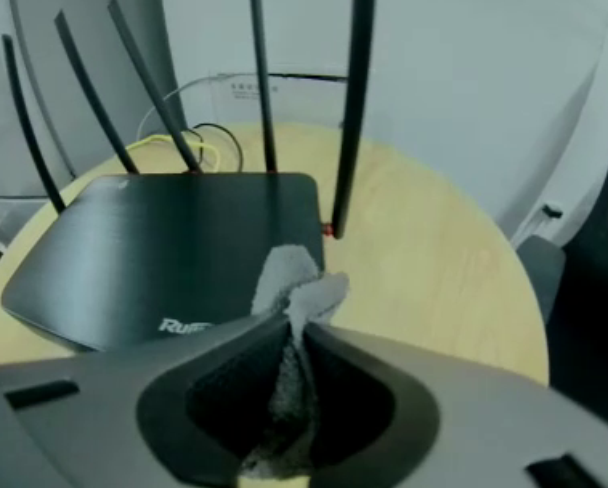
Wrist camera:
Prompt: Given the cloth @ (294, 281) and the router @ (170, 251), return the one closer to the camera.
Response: The cloth

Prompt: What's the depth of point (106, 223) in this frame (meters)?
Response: 0.171 m

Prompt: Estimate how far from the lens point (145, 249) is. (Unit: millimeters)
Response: 158 mm

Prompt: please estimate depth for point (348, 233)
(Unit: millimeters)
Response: 236 mm

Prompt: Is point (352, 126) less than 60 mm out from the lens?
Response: No

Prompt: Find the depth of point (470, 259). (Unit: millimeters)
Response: 213 mm

